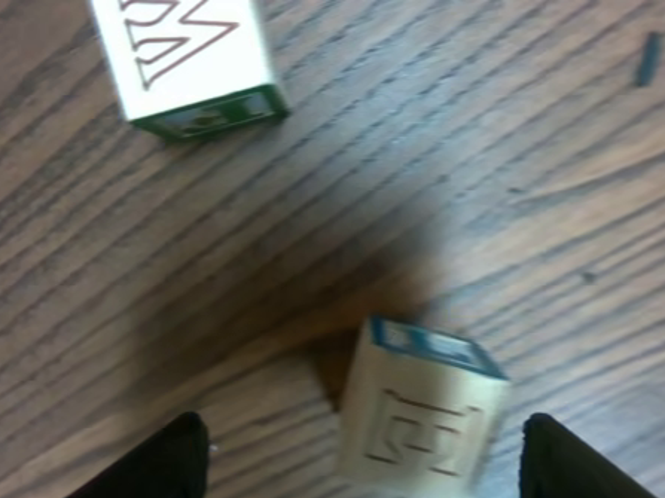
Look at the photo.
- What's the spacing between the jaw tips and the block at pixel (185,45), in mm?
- 81 mm
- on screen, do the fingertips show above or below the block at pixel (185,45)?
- below
